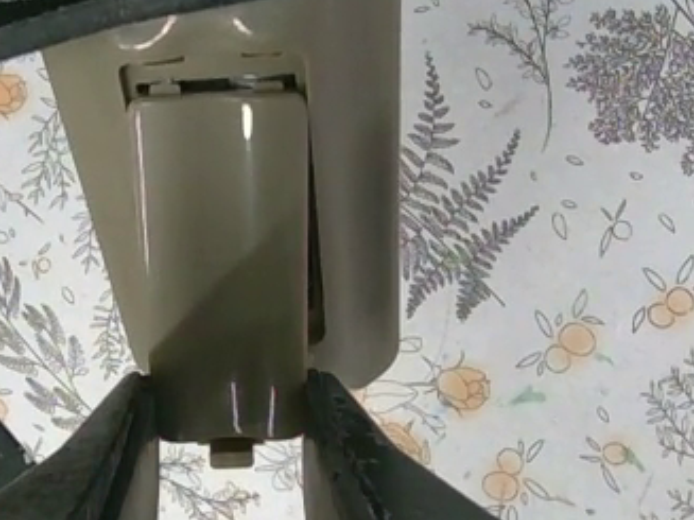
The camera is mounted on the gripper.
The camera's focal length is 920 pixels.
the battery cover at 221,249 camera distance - 132mm
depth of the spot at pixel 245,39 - 120mm
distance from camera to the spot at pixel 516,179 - 342mm
